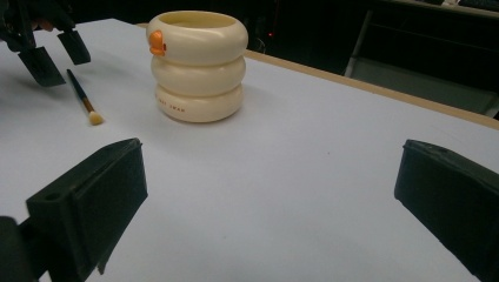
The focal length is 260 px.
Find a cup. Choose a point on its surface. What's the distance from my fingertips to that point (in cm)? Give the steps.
Where the fingertips would meet: at (269, 155), depth ~ 11.2 cm
Cup: at (195, 65), depth ~ 23.7 cm
Ahead = object depth - fingertip depth = 23.7 - 11.2 = 12.5 cm
Right of the fingertips ~ -5.8 cm
Down from the fingertips ~ -7.7 cm
Straight-line distance = sqrt(ahead**2 + right**2 + down**2) = sqrt(12.5**2 + (-5.8)**2 + (-7.7)**2) = 15.8 cm
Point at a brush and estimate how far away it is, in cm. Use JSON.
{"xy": [82, 96], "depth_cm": 29.7}
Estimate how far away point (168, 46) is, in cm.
22.6
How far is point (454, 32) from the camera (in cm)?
124.5
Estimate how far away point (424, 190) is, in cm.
7.8
